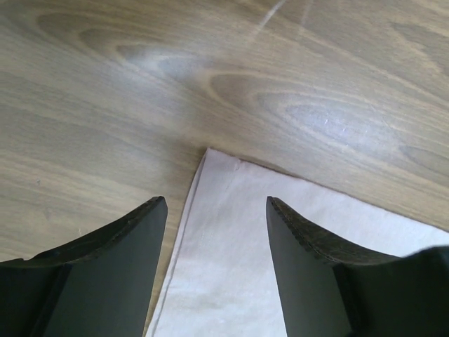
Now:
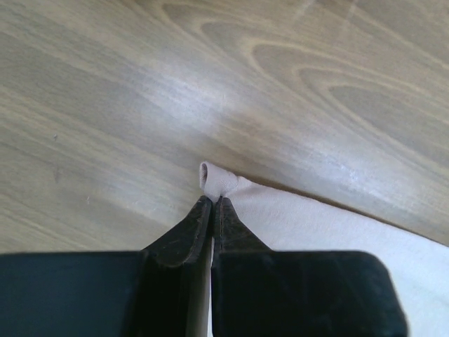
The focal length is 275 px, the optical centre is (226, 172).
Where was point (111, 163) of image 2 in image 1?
[94, 198]
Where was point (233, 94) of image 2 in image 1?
[197, 124]
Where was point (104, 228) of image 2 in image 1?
hidden
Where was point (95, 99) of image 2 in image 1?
[68, 143]
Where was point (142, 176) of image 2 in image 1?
[125, 206]
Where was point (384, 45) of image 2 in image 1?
[334, 63]
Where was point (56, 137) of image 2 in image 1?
[39, 181]
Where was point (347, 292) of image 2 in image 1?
on the gripper
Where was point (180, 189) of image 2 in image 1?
hidden
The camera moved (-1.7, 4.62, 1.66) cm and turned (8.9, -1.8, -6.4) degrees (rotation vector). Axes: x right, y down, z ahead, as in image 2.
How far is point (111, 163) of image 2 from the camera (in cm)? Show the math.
Match in image 1: (94, 198)
Lens distortion: small
Corrected for the turn = (94, 198) rotated by (-8.9, 1.8, 6.4) degrees = (97, 227)
Parallax in y = 227 - 163 = 64 px
Pixels from centre = 227 - 172 = 55 px
Depth = (focal length * move down - pixels from centre * move ahead) / parallax = (275 * 4.62 - 55 * 1.66) / 64 = (1270.5 - 91.3) / 64 = 1179.2 / 64 = 18.4 cm
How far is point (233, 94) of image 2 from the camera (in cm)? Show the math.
Match in image 1: (197, 124)
Lens distortion: small
Corrected for the turn = (197, 124) rotated by (-8.9, 1.8, 6.4) degrees = (209, 165)
Parallax in y = 165 - 94 = 71 px
Pixels from centre = 165 - 172 = -7 px
Depth = (focal length * move down - pixels from centre * move ahead) / parallax = (275 * 4.62 - (-7) * 1.66) / 71 = (1270.5 - (-11.62)) / 71 = 1282.12 / 71 = 18.1 cm
